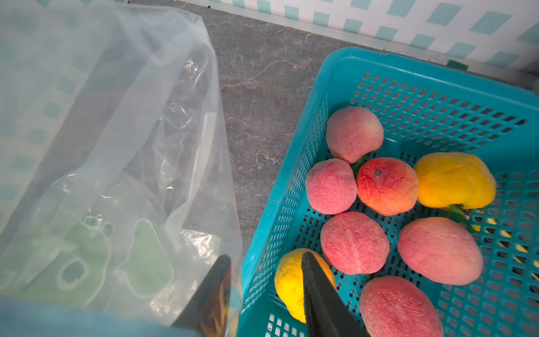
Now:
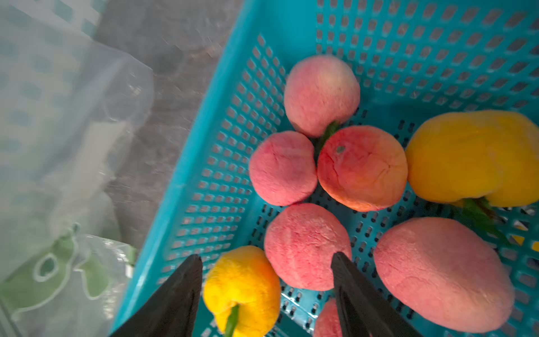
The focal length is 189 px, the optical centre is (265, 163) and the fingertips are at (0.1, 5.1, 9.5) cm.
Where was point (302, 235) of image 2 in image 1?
[362, 234]
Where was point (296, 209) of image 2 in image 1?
[348, 216]
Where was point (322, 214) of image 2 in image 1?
[369, 218]
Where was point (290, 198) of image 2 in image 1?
[344, 208]
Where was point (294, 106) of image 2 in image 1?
[342, 141]
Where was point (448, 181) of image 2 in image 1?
[446, 194]
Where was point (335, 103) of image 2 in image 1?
[373, 142]
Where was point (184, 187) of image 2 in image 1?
[280, 202]
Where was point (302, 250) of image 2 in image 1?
[363, 243]
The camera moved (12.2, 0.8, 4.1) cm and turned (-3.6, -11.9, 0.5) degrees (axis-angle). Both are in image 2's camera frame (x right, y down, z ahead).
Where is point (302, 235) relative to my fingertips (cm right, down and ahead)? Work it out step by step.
Same point in image 1: (362, 234)
Lens distortion: small
With the camera's turn undone = (362, 234) rotated by (3.6, 11.9, -0.5) degrees = (416, 229)
Shift in x = 416 - 302 = 114 px
Pixels from centre = 416 - 265 = 151 px
Depth = (focal length · move right - pixels from centre · move ahead) / shift = (189 · 12.2 - 151 · 4.1) / 114 = (2305.8 - 619.1) / 114 = 1686.7 / 114 = 14.8 cm
Right of the camera ≈ 3.0 cm
Down from the camera ≈ 5.3 cm
From the fingertips = (right, down, depth) - fingertips = (3.0, 5.3, 14.8) - (0.1, 5.1, 9.5) = (2.9, 0.2, 5.3) cm
Would closing now pinch that exact spot? no
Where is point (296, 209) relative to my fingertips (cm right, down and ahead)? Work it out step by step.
Same point in image 1: (348, 216)
Lens distortion: small
With the camera's turn undone = (348, 216) rotated by (3.6, 11.9, -0.5) degrees = (399, 208)
Shift in x = 399 - 296 = 103 px
Pixels from centre = 399 - 265 = 134 px
Depth = (focal length · move right - pixels from centre · move ahead) / shift = (189 · 12.2 - 134 · 4.1) / 103 = (2305.8 - 549.4) / 103 = 1756.4 / 103 = 17.1 cm
Right of the camera ≈ 2.8 cm
Down from the camera ≈ 3.9 cm
From the fingertips = (right, down, depth) - fingertips = (2.8, 3.9, 17.1) - (0.1, 5.1, 9.5) = (2.7, -1.2, 7.6) cm
Would closing now pinch that exact spot? no
